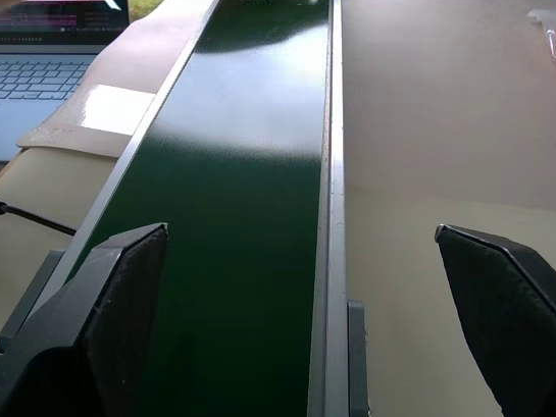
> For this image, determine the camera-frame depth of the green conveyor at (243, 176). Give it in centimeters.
Approximately 15.3 cm.
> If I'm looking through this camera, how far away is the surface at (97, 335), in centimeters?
Approximately 6.2 cm.
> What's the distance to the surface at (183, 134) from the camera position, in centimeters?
Approximately 17.2 cm.
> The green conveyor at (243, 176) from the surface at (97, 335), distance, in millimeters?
Approximately 98 mm.
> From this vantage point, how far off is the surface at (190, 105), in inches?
Approximately 7.3 in.
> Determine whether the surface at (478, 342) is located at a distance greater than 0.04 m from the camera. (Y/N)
Y.
